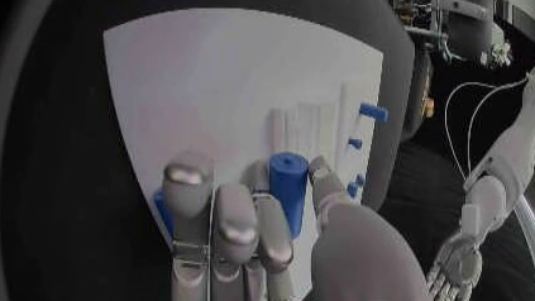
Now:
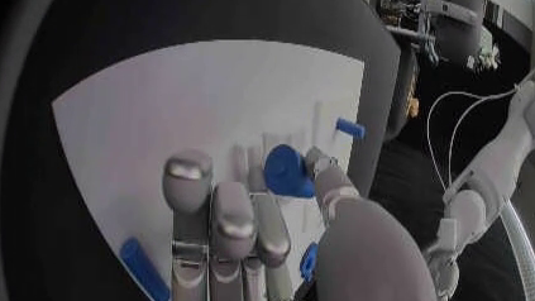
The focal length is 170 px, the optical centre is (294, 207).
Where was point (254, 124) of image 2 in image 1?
[285, 93]
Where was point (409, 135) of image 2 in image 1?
[424, 137]
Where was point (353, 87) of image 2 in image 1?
[372, 75]
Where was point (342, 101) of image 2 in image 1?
[363, 88]
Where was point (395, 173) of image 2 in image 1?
[411, 175]
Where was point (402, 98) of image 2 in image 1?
[417, 98]
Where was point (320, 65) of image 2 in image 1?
[343, 48]
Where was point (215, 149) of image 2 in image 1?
[248, 111]
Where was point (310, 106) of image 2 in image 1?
[334, 86]
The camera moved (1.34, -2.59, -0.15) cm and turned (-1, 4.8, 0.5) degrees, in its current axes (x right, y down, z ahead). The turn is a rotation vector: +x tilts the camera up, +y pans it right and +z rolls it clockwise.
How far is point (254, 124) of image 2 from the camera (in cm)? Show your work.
Same point in image 1: (285, 93)
Lens distortion: too large to triangulate
Depth ≈ 13.5 cm
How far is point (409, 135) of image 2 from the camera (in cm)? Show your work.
Same point in image 1: (424, 137)
Lens distortion: too large to triangulate
Depth ≈ 256.8 cm
